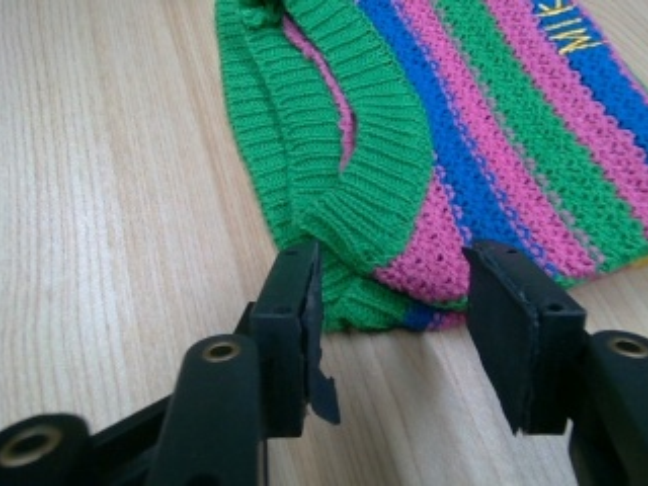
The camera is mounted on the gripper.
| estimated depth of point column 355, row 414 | 4.4 in |
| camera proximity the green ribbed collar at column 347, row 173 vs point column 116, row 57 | The green ribbed collar at column 347, row 173 |
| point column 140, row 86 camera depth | 6.0 in |
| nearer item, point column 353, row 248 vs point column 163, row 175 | Point column 353, row 248 |
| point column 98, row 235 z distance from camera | 5.0 in |
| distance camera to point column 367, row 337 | 4.7 in |
